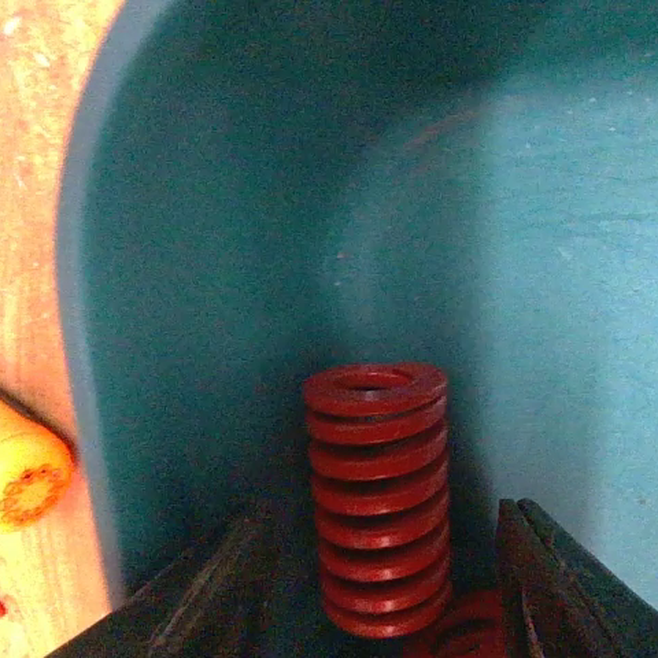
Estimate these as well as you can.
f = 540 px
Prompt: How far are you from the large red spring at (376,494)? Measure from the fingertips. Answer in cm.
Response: 0.7

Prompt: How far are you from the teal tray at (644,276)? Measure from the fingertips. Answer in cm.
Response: 6.7

